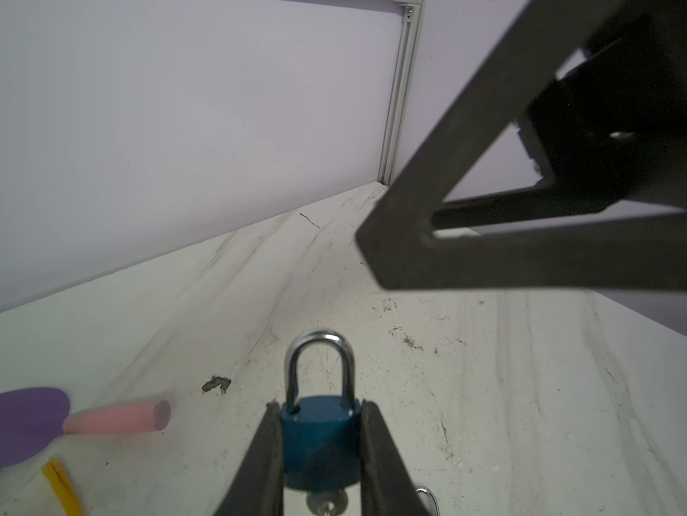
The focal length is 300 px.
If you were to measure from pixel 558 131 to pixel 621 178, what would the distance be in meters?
0.024

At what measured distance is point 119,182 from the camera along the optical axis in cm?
43.3

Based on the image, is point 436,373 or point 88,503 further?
point 436,373

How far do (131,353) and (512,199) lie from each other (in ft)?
1.412

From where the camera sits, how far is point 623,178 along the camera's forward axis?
0.105 metres

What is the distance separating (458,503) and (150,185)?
21.94 inches

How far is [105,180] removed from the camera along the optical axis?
42.0cm

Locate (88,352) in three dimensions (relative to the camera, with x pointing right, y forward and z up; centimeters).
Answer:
(-31.9, 35.3, -11.0)

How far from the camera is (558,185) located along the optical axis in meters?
0.115

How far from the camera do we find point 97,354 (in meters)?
0.353

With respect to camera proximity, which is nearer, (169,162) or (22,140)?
(22,140)

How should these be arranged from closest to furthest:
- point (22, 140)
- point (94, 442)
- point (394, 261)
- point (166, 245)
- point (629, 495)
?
point (394, 261) < point (94, 442) < point (629, 495) < point (22, 140) < point (166, 245)

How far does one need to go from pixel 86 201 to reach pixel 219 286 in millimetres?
224

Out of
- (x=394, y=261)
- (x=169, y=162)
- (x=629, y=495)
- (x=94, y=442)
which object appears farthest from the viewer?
(x=169, y=162)

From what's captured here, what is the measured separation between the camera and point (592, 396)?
1.284 ft

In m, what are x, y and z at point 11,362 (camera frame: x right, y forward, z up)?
(-0.396, 0.331, -0.117)

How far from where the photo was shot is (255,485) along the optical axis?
0.187 feet

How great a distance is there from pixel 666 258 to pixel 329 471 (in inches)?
2.88

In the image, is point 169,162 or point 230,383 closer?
point 230,383

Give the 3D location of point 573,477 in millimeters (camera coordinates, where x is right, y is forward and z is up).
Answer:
(226, 317, -203)

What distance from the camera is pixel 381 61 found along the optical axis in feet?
2.227

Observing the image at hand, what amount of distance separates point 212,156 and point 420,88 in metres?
0.506

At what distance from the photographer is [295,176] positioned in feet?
2.161
